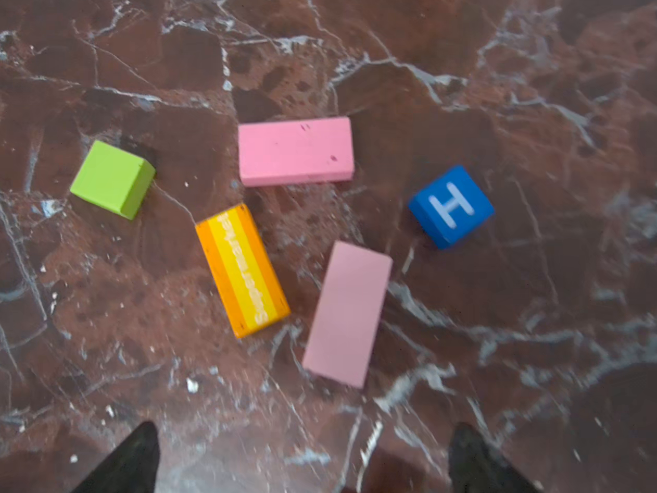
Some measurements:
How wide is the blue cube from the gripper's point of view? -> roughly 0.034 metres
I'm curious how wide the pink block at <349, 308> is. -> roughly 0.030 metres
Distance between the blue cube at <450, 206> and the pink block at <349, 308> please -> roughly 0.071 metres
